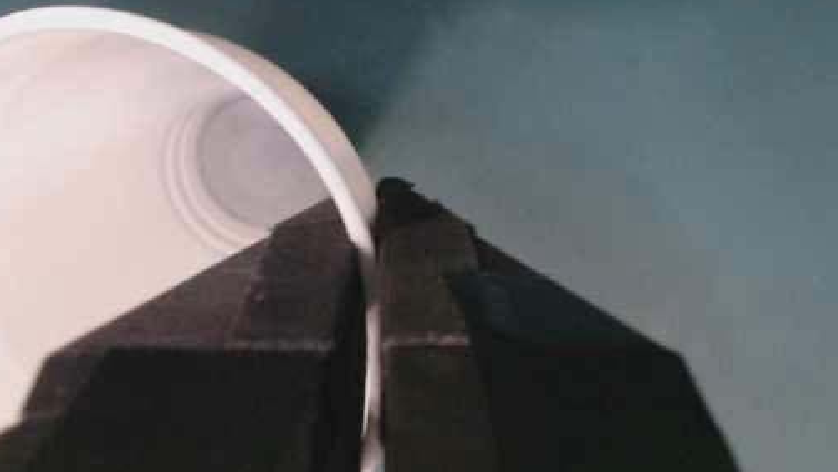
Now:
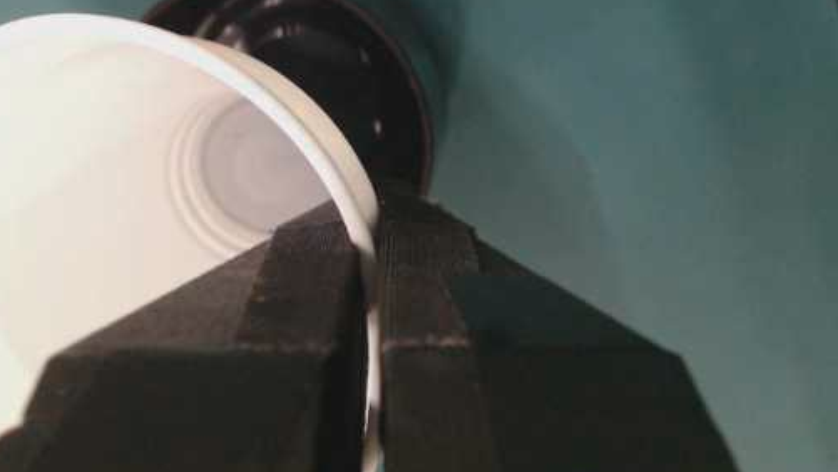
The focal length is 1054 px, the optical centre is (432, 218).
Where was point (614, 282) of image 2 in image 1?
out of view
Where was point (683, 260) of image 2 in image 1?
out of view
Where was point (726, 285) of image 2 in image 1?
out of view
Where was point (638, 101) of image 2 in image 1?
out of view
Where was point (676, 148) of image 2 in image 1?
out of view
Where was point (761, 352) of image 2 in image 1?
out of view
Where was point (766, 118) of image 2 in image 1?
out of view
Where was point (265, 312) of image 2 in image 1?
on the gripper
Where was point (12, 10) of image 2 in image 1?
out of view
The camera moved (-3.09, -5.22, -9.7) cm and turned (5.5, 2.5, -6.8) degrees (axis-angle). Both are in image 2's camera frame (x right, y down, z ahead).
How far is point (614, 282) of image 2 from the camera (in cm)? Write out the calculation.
In image 1: out of view, so can't triangulate
Estimated depth ~ 29.0 cm
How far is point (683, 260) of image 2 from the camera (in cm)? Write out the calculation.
In image 1: out of view, so can't triangulate
Estimated depth ~ 28.7 cm
